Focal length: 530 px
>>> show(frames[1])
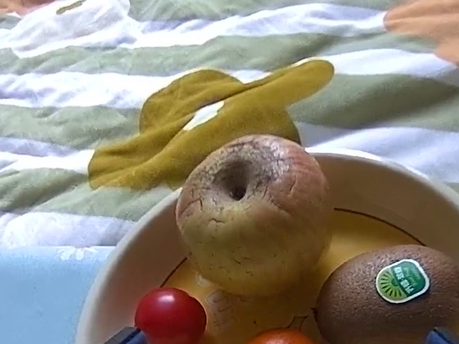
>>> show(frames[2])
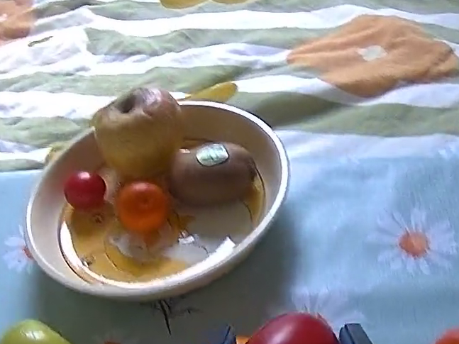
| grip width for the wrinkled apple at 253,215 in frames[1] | 0.068 meters |
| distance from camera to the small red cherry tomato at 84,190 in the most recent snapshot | 0.385 meters |
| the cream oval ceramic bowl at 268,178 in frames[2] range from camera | 0.386 meters |
